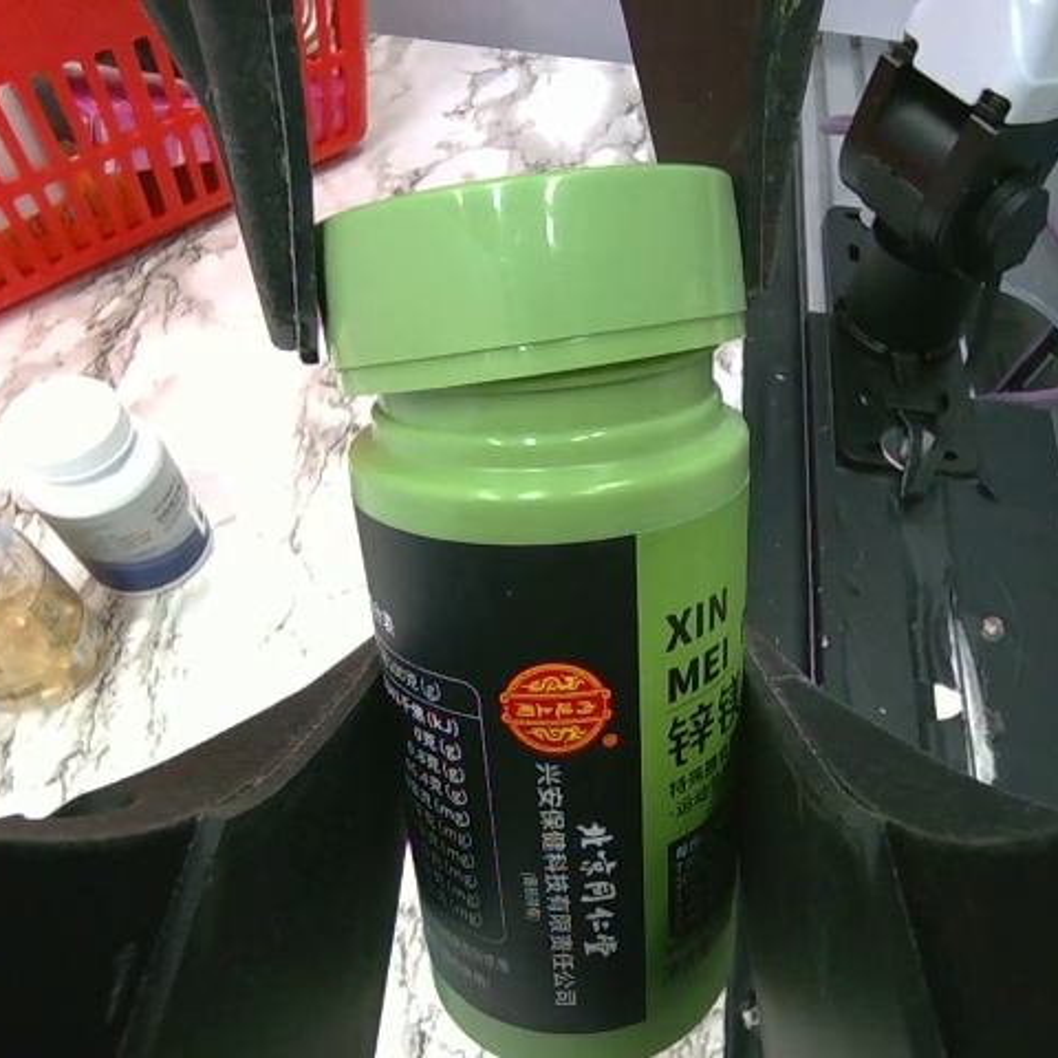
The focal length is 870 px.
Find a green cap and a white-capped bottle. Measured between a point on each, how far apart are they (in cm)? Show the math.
Green cap: pixel (541, 274), depth ≈ 7.9 cm
White-capped bottle: pixel (93, 468), depth ≈ 30.1 cm
Offset across the image ≈ 17.6 cm
Depth offset = 30.1 - 7.9 = 22.2 cm
Straight-line distance = √(offset across the image² + depth offset²) = √(17.6² + 22.2²) = 28.3 cm
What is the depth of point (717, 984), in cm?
12.9
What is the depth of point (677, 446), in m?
0.092
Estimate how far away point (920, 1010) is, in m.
0.060
